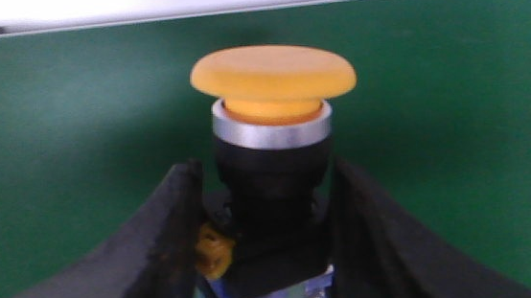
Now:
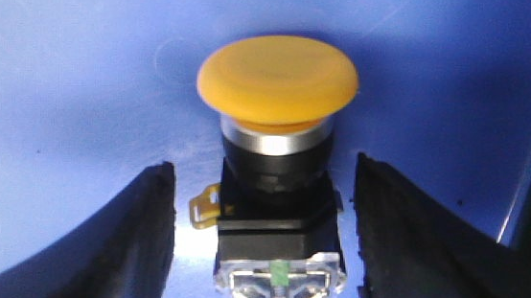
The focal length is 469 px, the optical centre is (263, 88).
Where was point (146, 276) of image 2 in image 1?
on the gripper
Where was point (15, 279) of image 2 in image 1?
on the gripper
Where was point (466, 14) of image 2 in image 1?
out of view
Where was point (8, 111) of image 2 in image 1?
out of view
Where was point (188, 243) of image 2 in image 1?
out of view
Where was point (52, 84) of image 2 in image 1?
out of view
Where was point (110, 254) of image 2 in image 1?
on the gripper
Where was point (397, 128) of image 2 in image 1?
out of view
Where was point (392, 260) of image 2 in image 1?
on the gripper
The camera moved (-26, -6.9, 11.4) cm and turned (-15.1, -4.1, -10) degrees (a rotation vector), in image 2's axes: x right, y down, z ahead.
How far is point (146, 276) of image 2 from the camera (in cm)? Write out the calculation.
In image 1: it moves with the camera, so can't triangulate
Depth by eye ≈ 9.6 cm
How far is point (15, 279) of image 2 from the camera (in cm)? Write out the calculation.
In image 1: it moves with the camera, so can't triangulate
Depth by eye ≈ 7.0 cm
